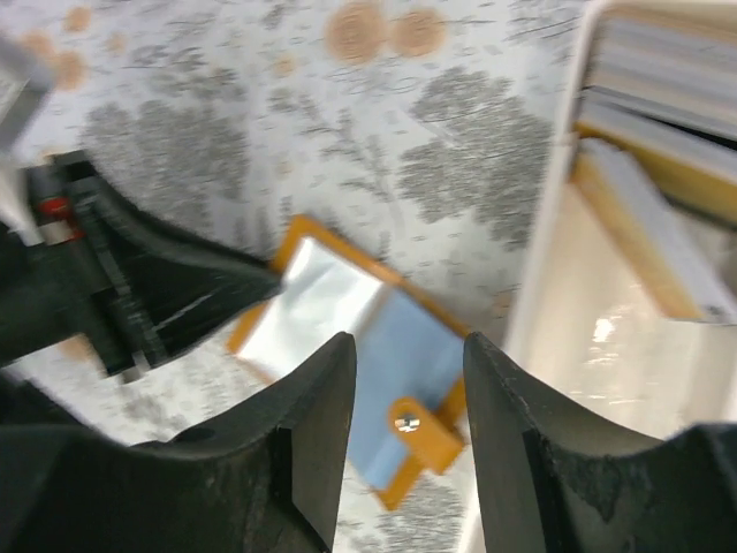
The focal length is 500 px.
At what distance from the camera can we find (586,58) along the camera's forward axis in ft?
0.681

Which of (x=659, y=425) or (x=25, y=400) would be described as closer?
(x=659, y=425)

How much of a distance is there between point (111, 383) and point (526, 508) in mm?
388

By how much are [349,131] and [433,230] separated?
83mm

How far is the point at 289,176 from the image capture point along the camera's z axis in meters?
0.327

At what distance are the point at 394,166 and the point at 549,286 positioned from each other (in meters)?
0.115

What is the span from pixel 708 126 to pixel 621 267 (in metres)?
0.082

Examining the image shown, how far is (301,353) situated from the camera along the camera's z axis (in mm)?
315

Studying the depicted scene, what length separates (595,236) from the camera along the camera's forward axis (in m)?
0.253

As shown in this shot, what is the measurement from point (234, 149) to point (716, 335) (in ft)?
0.988

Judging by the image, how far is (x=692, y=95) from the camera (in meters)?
0.191

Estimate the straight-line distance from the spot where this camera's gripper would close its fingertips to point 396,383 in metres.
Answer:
0.141

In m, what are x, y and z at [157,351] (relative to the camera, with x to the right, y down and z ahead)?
(-0.103, 0.037, 0.253)

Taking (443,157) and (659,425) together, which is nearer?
(659,425)

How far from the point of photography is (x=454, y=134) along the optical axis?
28.6 cm

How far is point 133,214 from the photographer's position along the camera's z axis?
270 mm

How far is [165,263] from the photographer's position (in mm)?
253

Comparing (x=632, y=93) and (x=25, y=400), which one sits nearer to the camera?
(x=632, y=93)

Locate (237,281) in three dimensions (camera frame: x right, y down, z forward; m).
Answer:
(-0.072, 0.003, 0.283)

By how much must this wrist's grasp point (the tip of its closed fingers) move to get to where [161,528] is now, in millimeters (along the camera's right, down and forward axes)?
(-30, 2, -105)

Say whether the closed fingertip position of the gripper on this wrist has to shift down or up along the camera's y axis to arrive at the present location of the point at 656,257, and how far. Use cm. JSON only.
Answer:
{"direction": "up", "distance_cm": 2.8}

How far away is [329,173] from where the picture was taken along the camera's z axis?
0.316 metres

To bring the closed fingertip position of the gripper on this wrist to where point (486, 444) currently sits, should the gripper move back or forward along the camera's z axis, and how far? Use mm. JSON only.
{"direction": "back", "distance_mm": 50}

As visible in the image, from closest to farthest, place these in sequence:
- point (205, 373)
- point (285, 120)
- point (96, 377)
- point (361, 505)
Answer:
point (361, 505)
point (285, 120)
point (205, 373)
point (96, 377)

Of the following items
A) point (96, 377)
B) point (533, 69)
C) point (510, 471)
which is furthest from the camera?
point (96, 377)

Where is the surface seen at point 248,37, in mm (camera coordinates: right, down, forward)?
(-79, -159, 340)

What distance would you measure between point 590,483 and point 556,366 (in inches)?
9.19
